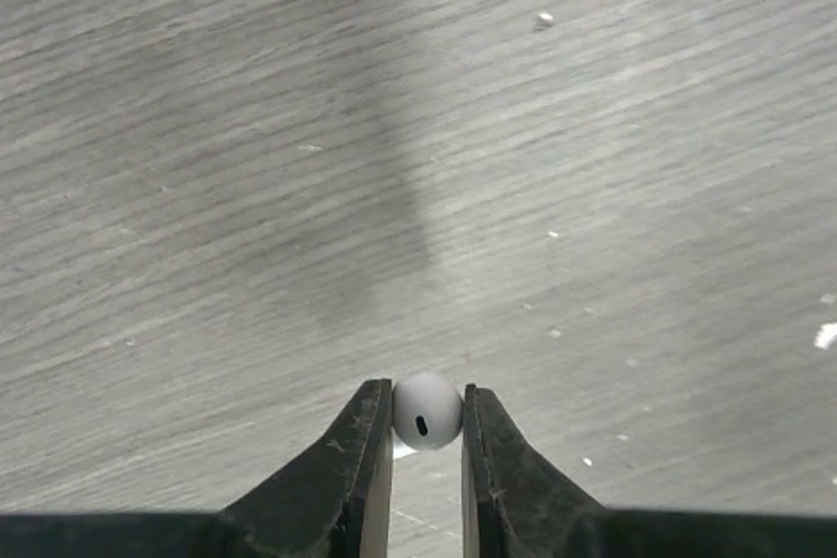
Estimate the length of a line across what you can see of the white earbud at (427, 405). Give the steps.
Physical size ≈ 1.6 cm
Edges: (427, 372), (427, 449)
Apparent size = 449 - 372 = 77 px
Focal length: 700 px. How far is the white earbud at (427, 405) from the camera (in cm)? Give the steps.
Depth = focal length * physical size / apparent size = 700 * 1.6 / 77 = 14.5 cm
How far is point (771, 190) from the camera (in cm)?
18.6
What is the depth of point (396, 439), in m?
0.145
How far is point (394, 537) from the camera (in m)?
0.222
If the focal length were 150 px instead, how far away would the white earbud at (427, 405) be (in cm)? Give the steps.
Depth = focal length * physical size / apparent size = 150 * 1.6 / 77 = 3.1 cm
